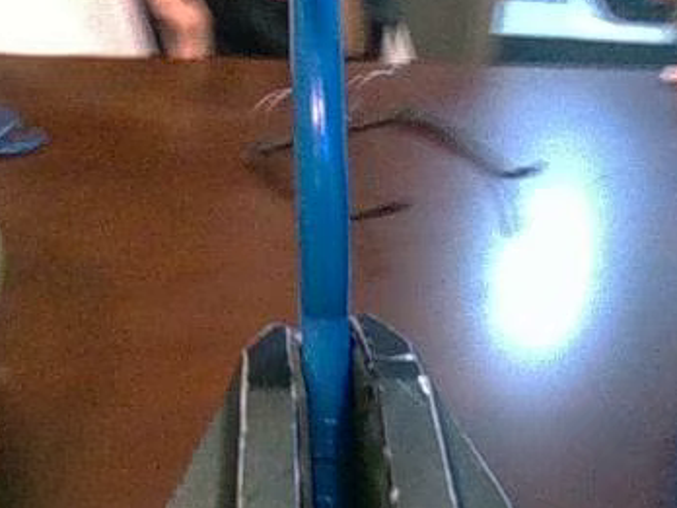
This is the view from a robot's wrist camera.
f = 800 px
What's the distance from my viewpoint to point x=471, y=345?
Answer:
386 mm
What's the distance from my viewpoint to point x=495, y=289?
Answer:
427 mm
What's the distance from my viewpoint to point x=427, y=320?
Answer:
402 mm
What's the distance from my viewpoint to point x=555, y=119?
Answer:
605 mm
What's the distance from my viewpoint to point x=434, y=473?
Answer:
78 mm
